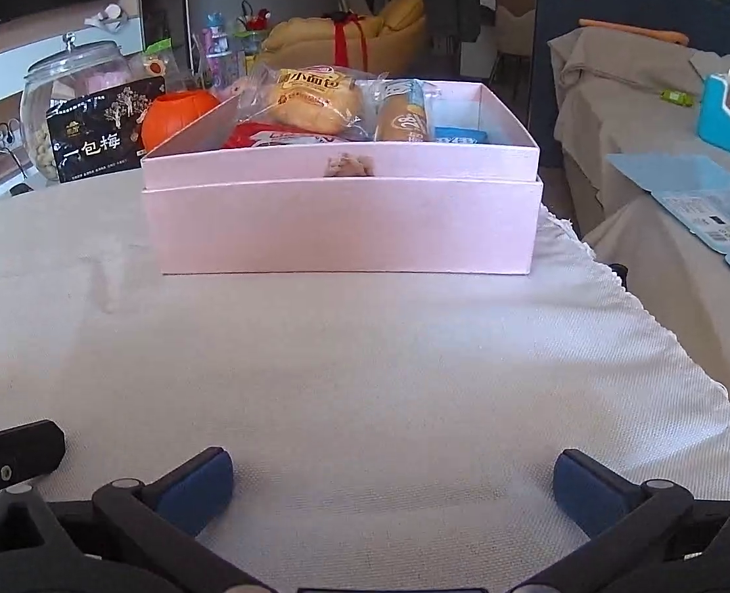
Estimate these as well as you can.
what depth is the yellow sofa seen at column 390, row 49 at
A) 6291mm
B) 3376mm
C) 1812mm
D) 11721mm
C)
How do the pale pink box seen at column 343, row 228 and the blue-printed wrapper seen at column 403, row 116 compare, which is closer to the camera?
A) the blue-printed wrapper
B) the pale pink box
B)
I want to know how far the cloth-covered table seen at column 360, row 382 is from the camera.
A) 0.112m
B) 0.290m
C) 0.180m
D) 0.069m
C)
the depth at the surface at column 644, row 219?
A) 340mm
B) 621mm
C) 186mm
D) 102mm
B)
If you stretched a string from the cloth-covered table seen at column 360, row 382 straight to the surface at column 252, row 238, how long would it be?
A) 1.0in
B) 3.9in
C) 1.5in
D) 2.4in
B)
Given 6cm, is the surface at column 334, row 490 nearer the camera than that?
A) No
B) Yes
A)
